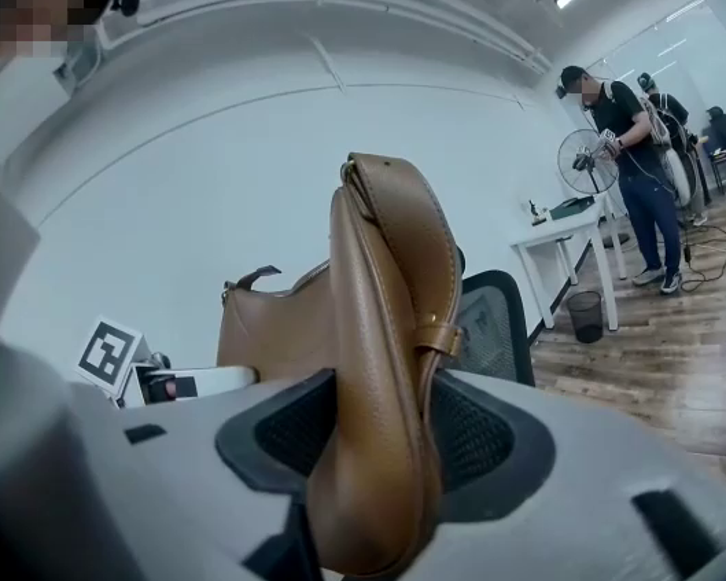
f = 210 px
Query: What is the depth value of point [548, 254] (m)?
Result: 1.374
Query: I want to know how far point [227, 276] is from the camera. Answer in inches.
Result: 30.9
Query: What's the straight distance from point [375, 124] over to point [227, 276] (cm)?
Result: 114.8
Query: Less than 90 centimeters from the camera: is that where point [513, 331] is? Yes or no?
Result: Yes
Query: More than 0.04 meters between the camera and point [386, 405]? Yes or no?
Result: Yes
